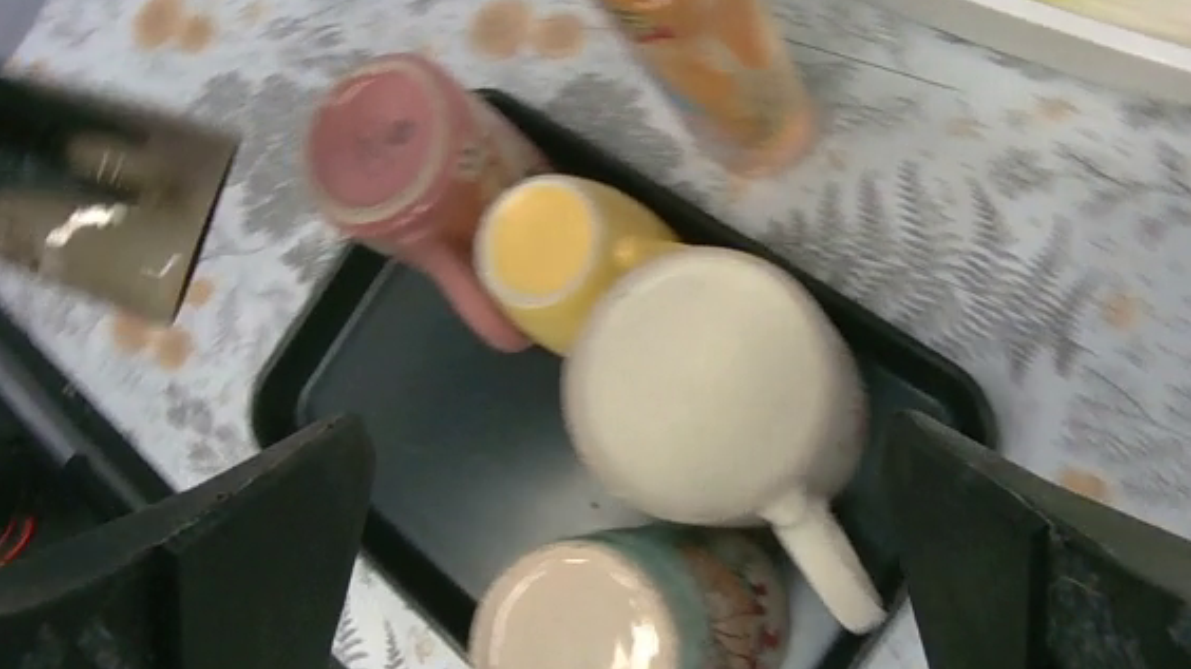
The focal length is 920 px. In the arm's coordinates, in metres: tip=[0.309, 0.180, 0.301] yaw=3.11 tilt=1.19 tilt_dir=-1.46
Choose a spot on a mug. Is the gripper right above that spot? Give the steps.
Mug: at (412, 148)
Where the gripper would land: (814, 510)
Error right in the picture ~ -0.158 m
Error up in the picture ~ 0.156 m
Picture right, in the arm's axes = (cos(yaw), sin(yaw)) = (cos(3.11), sin(3.11)) = (-1.000, 0.032)
Picture up, in the arm's axes = (-sin(yaw), cos(yaw)) = (-0.032, -1.000)
Move = error right * picture right + error up * picture up = -0.158 * (-1.000, 0.032) + 0.156 * (-0.032, -1.000) = (0.153, -0.161) m
Target = tip + move = (0.309, 0.180) + (0.153, -0.161) = (0.462, 0.019) m
Length of the move = sqrt(0.153**2 + (-0.161)**2) = 0.222 m
Lined up (within 0.02 m)? 0.222 >= 0.02, so no
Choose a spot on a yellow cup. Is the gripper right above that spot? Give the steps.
Yellow cup: at (566, 233)
Where the gripper would land: (814, 510)
Error right in the picture ~ -0.091 m
Error up in the picture ~ 0.113 m
Picture right, in the arm's axes = (cos(yaw), sin(yaw)) = (cos(3.11), sin(3.11)) = (-1.000, 0.032)
Picture up, in the arm's axes = (-sin(yaw), cos(yaw)) = (-0.032, -1.000)
Move = error right * picture right + error up * picture up = -0.091 * (-1.000, 0.032) + 0.113 * (-0.032, -1.000) = (0.087, -0.116) m
Target = tip + move = (0.309, 0.180) + (0.087, -0.116) = (0.396, 0.064) m
Length of the move = sqrt(0.087**2 + (-0.116)**2) = 0.145 m
Lined up (within 0.02 m)? 0.145 >= 0.02, so no
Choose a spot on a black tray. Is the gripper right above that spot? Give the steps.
Black tray: at (480, 490)
Where the gripper would land: (814, 510)
Error right in the picture ~ -0.186 m
Error up in the picture ~ 0.023 m
Picture right, in the arm's axes = (cos(yaw), sin(yaw)) = (cos(3.11), sin(3.11)) = (-1.000, 0.032)
Picture up, in the arm's axes = (-sin(yaw), cos(yaw)) = (-0.032, -1.000)
Move = error right * picture right + error up * picture up = -0.186 * (-1.000, 0.032) + 0.023 * (-0.032, -1.000) = (0.185, -0.029) m
Target = tip + move = (0.309, 0.180) + (0.185, -0.029) = (0.494, 0.151) m
Length of the move = sqrt(0.185**2 + (-0.029)**2) = 0.187 m
Lined up (within 0.02 m)? 0.187 >= 0.02, so no
